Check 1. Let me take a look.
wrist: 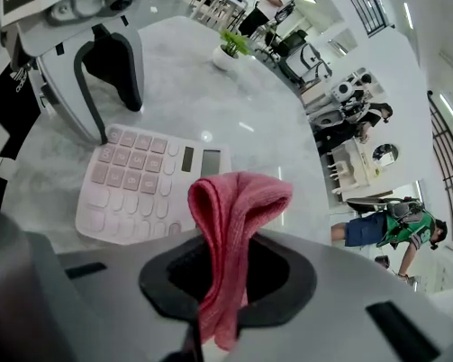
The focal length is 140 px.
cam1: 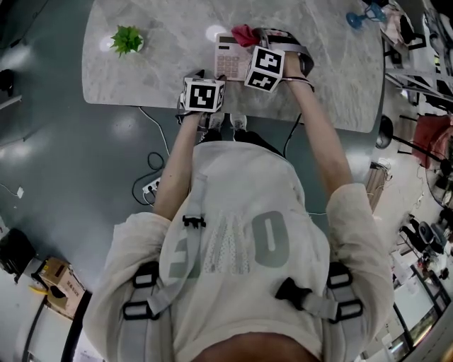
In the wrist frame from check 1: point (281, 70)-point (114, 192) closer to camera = point (114, 192)
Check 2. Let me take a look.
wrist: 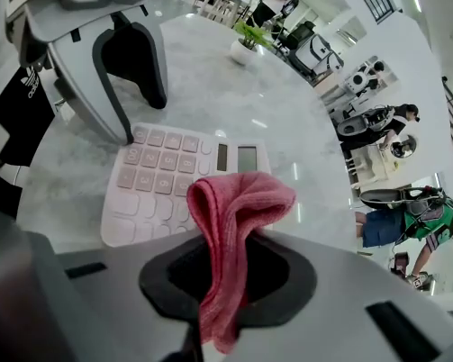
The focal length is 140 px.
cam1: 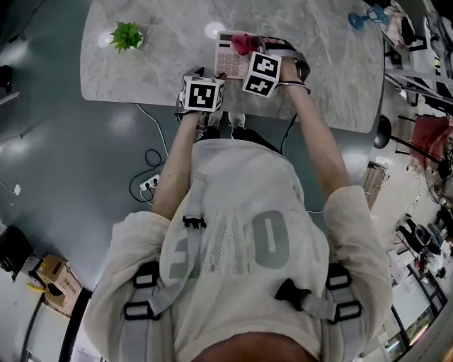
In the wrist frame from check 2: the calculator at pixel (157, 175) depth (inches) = 4.4
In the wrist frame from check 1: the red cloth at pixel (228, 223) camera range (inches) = 3.4
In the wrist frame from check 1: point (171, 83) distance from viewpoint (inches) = 7.1
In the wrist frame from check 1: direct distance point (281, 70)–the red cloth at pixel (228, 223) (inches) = 164.2
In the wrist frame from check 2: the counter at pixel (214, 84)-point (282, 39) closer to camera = counter at pixel (214, 84)
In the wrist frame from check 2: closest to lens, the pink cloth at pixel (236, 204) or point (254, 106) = pink cloth at pixel (236, 204)
